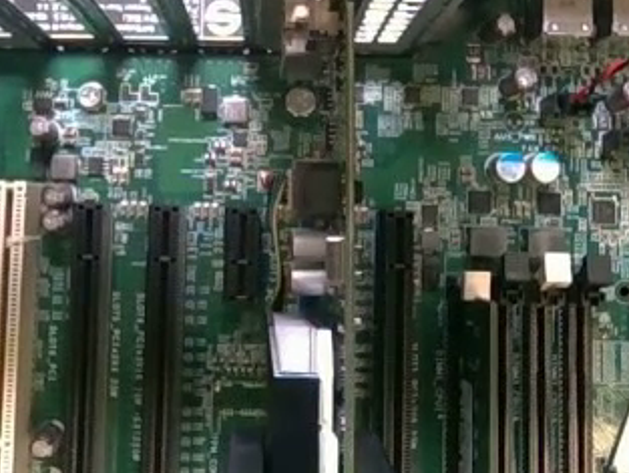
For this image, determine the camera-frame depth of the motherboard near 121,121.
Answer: 0.216 m
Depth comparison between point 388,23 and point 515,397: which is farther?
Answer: Point 515,397
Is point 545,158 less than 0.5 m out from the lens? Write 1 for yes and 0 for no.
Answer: 1
